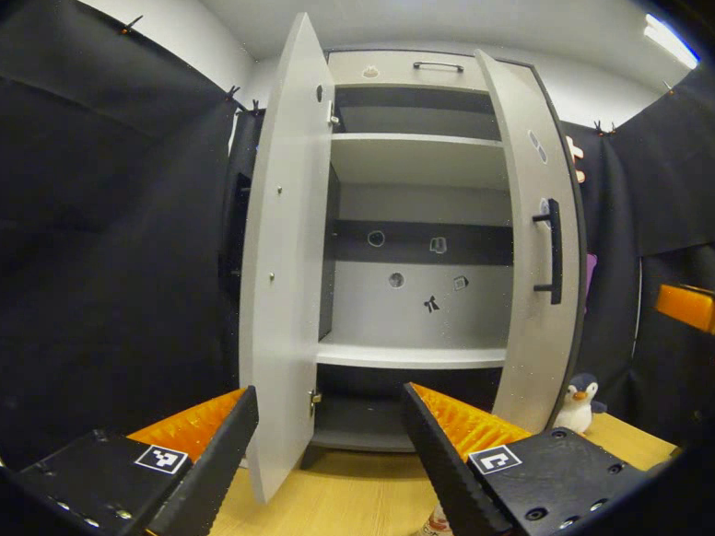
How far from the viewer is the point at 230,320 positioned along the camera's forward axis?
1.017 metres

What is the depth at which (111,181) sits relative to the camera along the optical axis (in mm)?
554

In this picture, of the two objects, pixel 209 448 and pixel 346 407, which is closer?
pixel 209 448

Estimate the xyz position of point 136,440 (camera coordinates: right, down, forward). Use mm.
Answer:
(-77, 73, 66)

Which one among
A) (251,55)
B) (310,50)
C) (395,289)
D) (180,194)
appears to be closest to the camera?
(310,50)

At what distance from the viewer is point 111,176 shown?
1.803ft

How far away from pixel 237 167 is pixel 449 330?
104.4 cm

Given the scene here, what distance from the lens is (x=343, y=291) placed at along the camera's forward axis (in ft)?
2.349

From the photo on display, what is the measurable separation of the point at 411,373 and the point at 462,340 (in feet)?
0.511

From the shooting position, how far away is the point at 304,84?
0.301 metres

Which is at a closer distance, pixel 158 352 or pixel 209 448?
pixel 209 448

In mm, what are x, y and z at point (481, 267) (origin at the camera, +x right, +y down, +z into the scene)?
(305, 0, 679)

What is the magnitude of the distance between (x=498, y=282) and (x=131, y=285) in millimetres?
983

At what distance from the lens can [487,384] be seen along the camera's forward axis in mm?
657

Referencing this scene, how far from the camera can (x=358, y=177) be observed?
26.11 inches

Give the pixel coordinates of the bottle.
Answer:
[431, 533]

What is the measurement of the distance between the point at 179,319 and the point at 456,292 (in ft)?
2.764

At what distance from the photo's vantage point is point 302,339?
1.177 feet
